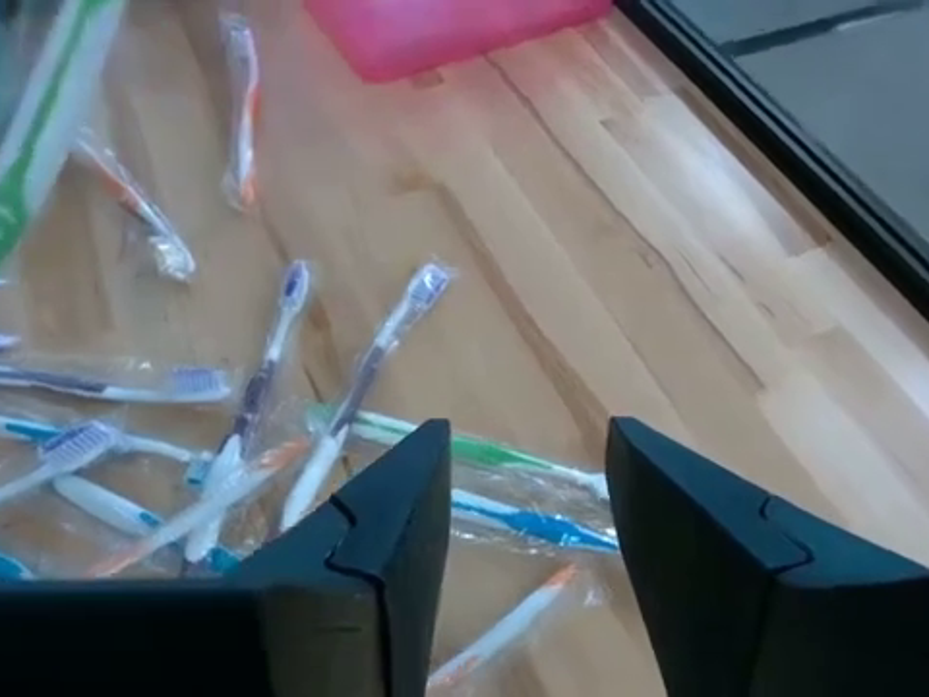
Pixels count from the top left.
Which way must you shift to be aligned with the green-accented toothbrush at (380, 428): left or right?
left

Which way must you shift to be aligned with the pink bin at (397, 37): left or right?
left

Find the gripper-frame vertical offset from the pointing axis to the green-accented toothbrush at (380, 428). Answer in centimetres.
down: 10.0

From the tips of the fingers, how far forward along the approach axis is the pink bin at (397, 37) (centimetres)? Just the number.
40.9

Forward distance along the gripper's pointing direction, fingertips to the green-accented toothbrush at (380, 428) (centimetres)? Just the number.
19.4

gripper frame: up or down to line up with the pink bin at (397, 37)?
up

